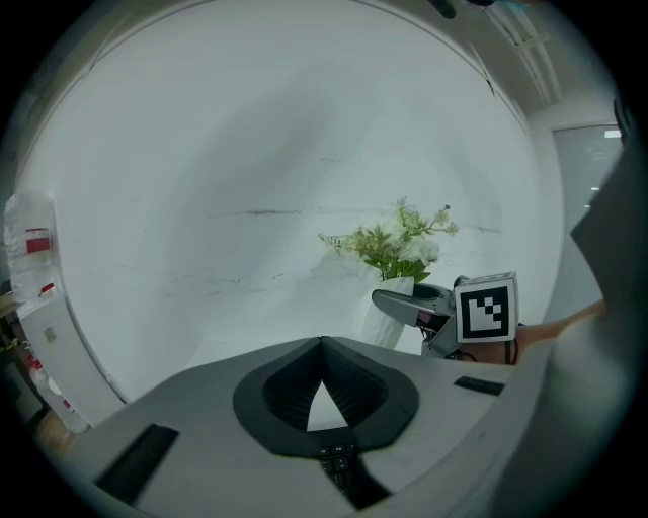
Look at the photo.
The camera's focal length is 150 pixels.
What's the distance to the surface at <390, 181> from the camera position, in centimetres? Around 33.3 cm.
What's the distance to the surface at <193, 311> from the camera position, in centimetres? Around 29.2 cm.
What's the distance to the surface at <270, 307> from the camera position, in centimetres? Around 32.6 cm.
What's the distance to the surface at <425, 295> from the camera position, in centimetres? Around 23.5 cm.
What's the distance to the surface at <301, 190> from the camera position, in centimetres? Around 29.7 cm.
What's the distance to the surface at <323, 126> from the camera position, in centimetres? Around 27.9 cm.
